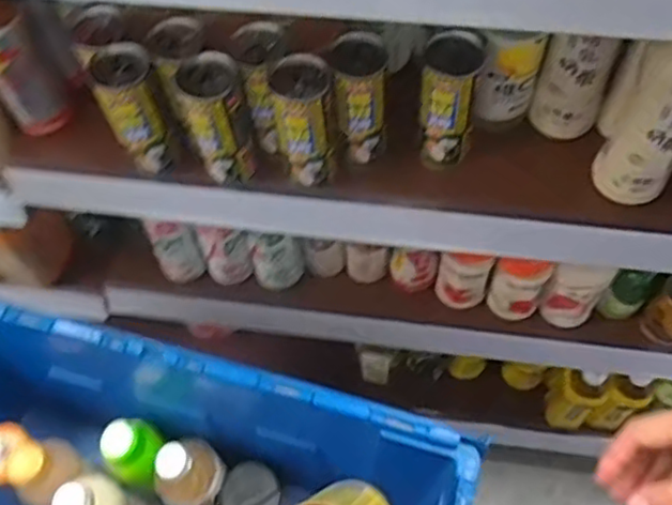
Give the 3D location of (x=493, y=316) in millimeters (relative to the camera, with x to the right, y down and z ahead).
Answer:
(205, 83, 928)

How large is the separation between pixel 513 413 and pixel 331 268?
1.396 feet

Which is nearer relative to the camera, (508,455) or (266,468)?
(266,468)

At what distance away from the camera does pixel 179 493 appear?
2.368ft

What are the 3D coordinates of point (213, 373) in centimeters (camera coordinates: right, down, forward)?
(-10.6, 10.5, 61.7)

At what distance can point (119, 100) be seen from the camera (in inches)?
24.19

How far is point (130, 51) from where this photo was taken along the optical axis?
24.29 inches

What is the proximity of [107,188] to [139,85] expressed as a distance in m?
0.133

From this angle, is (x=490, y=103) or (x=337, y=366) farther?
(x=337, y=366)

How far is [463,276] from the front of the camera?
2.839 feet

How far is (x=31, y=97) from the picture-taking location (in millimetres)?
709

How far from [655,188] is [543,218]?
0.330 ft

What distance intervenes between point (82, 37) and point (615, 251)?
0.521 metres

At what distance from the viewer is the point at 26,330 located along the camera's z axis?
0.659 metres

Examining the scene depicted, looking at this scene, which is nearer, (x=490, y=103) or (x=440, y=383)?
(x=490, y=103)

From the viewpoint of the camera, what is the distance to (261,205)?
703 millimetres

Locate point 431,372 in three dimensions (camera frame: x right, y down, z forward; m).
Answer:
(0.153, 0.193, 1.145)

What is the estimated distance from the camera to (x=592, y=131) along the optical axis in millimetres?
692

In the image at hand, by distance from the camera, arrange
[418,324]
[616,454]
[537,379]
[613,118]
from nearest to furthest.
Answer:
[616,454]
[613,118]
[418,324]
[537,379]

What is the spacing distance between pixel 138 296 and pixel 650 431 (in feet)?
2.403

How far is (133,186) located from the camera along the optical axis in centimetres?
70.4

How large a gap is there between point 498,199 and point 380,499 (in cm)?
30.1

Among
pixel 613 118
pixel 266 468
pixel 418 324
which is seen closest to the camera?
pixel 613 118
